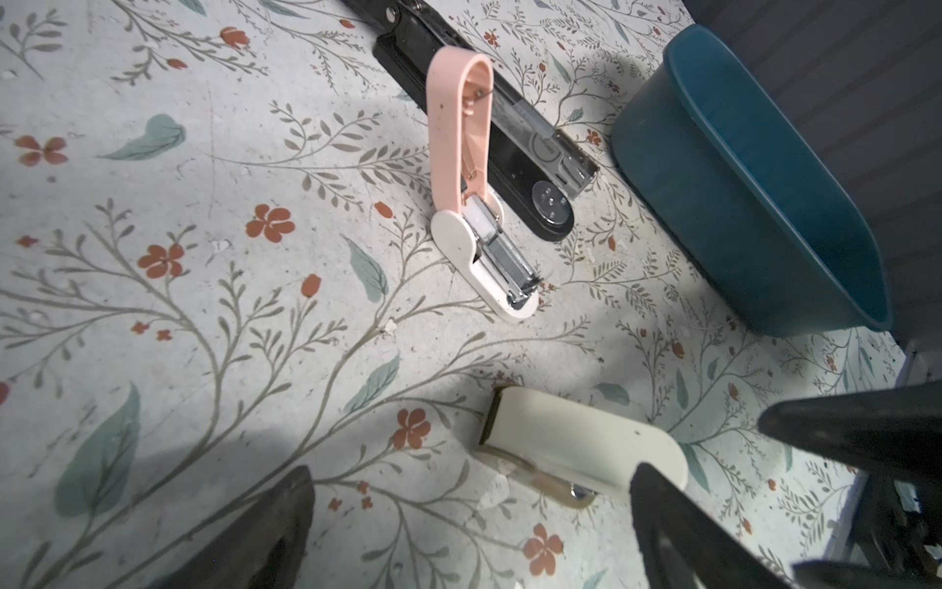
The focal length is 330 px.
If you rotated this photo by 180 degrees, would the small pink stapler at [469, 236] be the lower of the two, compared with the small cream stapler at [574, 450]? yes
Consider two claims. First: the long black stapler at [535, 166] is farther from the lens than the small cream stapler at [574, 450]. Second: the small cream stapler at [574, 450] is farther from the lens than the long black stapler at [535, 166]. Which one is wrong, the first claim or the second claim? the second claim
Would the long black stapler at [535, 166] take up more of the picture if it were relocated to the small cream stapler at [574, 450]'s position? yes
